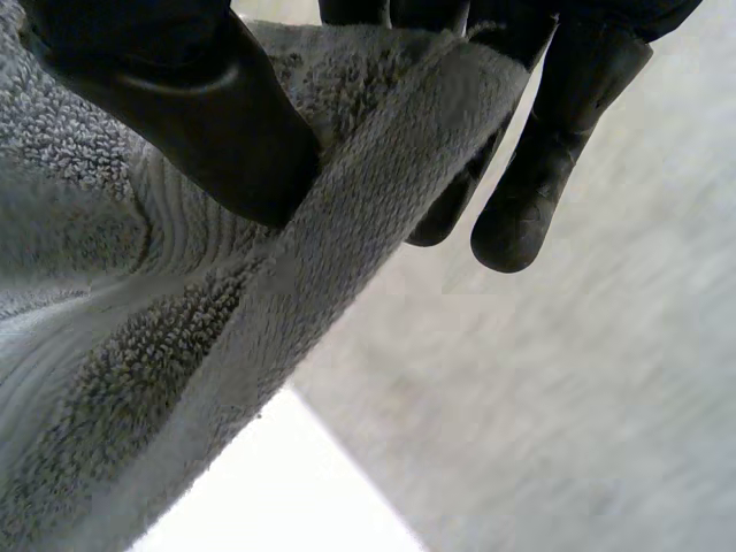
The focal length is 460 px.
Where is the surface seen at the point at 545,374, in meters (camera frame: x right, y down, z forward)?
(0.260, 0.146, 0.647)

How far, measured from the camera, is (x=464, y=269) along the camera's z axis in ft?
2.218

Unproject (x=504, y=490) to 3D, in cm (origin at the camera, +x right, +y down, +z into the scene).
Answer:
(21.3, 33.2, 68.4)

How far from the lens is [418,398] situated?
0.715 metres

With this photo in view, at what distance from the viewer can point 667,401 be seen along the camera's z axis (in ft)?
1.950

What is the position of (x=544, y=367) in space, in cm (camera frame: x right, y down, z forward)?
(25.9, 13.6, 64.7)

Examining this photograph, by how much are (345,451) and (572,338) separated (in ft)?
1.322

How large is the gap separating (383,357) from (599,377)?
313 mm

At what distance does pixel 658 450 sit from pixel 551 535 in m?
0.202

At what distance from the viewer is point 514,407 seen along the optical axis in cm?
66.9

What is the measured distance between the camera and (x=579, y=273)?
0.614m

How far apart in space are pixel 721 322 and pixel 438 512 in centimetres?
48.4

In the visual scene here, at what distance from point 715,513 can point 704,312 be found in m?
0.271

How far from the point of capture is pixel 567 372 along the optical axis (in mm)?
636

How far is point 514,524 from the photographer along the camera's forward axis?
68.3cm

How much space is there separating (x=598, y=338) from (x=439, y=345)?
0.221 m

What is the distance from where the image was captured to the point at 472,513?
0.702 metres

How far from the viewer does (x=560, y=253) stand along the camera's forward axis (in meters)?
0.619
